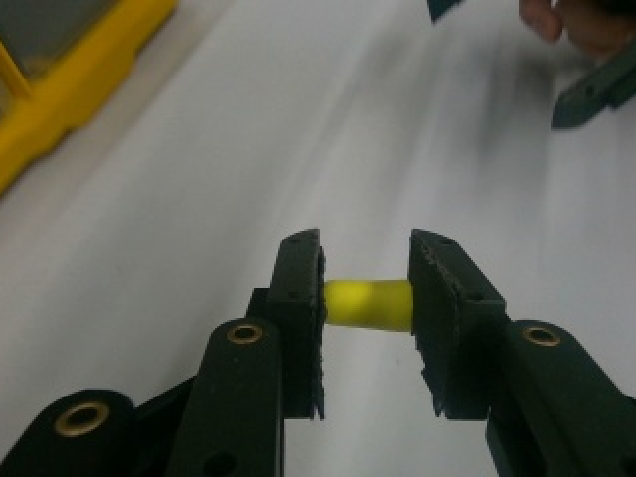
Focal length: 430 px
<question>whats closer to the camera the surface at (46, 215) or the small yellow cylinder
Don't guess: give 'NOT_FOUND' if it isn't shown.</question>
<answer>small yellow cylinder</answer>
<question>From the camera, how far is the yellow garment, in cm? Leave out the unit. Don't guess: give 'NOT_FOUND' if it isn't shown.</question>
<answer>NOT_FOUND</answer>
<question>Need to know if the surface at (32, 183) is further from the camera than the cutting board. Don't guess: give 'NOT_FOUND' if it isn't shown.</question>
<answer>NOT_FOUND</answer>
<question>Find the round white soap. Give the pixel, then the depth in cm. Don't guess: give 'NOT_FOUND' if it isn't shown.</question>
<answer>NOT_FOUND</answer>
